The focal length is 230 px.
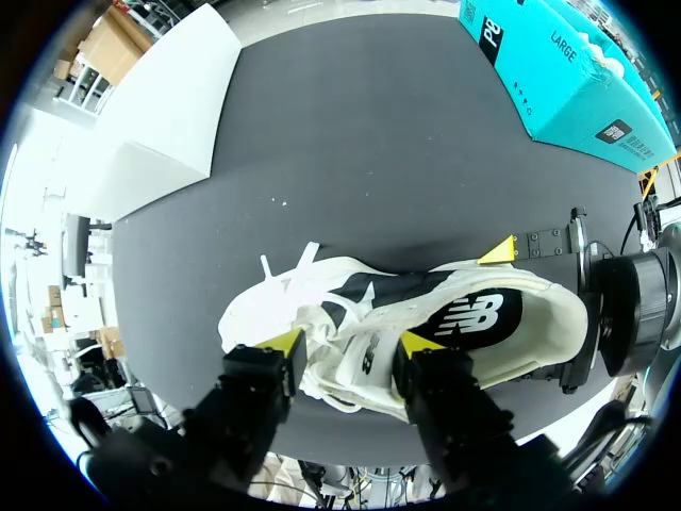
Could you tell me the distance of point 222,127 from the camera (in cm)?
24.8

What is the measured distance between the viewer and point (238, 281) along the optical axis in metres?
0.228

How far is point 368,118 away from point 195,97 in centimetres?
22.8

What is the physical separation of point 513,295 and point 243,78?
0.447 m

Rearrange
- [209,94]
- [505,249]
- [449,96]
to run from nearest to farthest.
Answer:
[505,249]
[449,96]
[209,94]

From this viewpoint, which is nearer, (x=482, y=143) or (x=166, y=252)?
(x=482, y=143)

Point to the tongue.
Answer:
(358, 351)

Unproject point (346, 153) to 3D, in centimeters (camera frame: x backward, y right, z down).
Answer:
(-21.2, 0.1, -9.8)

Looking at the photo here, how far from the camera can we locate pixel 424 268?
0.638 feet

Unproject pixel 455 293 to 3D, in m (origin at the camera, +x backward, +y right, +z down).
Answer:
(-0.118, 0.065, 0.025)

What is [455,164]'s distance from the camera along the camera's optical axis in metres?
0.192

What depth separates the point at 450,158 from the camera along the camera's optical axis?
19.3 centimetres

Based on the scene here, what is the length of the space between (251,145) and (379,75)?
180mm

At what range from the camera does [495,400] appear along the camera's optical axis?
0.558 ft

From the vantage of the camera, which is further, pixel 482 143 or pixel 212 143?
pixel 212 143

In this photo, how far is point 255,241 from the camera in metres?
0.226

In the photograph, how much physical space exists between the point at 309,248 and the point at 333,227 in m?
0.031

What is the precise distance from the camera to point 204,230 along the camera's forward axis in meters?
0.241
